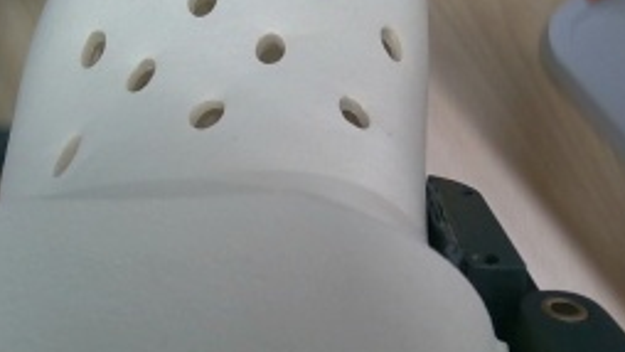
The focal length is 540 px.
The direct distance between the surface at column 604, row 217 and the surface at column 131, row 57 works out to 0.19 meters.
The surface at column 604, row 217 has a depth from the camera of 0.21 meters.
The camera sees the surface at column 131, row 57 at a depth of 0.10 meters.
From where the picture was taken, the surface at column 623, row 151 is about 0.21 meters away.
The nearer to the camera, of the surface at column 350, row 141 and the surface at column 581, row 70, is the surface at column 350, row 141.
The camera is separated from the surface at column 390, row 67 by 0.10 meters.
